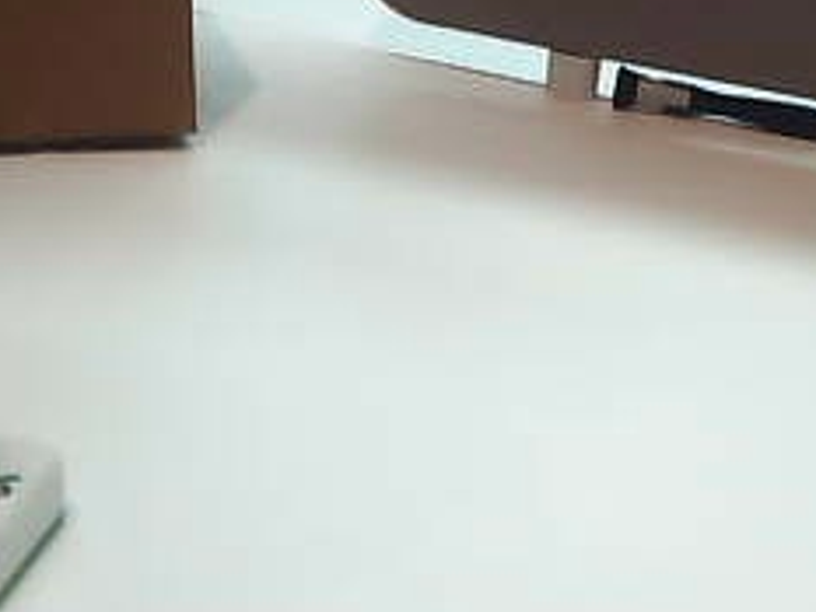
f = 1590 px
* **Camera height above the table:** 24.4 cm
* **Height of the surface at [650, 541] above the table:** 0.0 cm
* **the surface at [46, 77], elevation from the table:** 3.0 cm
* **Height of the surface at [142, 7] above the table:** 5.6 cm
